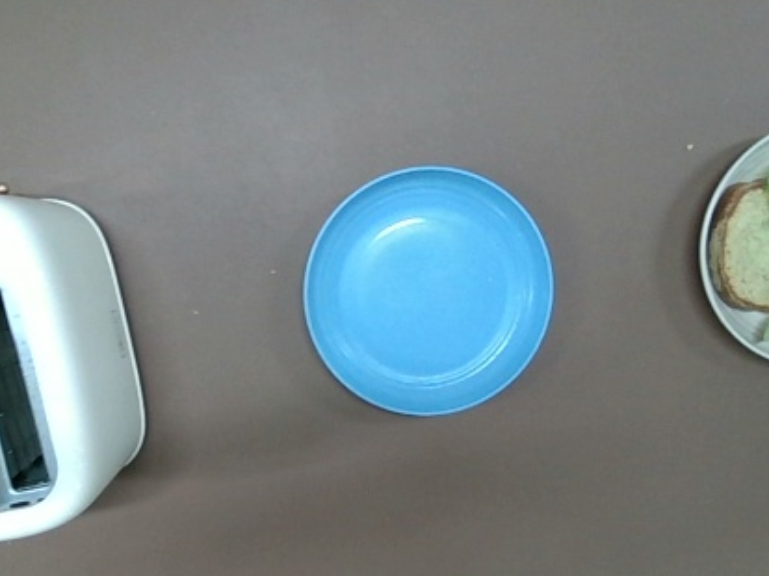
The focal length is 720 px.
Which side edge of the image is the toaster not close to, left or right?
right

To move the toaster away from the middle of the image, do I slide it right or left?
left

